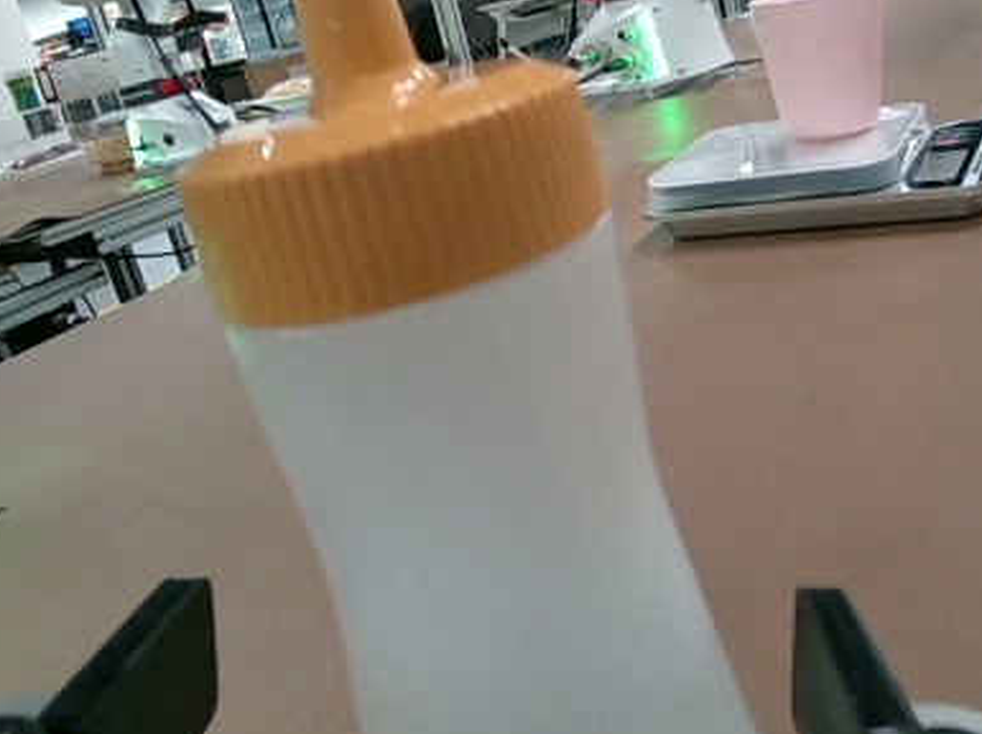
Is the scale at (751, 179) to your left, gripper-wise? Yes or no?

no

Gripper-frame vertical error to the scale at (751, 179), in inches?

up by 2.0in

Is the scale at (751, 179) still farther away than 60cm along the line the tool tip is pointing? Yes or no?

no

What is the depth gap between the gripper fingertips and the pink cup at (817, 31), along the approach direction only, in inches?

15.7in

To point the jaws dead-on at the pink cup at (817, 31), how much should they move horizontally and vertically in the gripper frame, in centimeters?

right by 14.8cm, up by 13.3cm

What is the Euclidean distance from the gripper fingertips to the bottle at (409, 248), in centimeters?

8.5cm

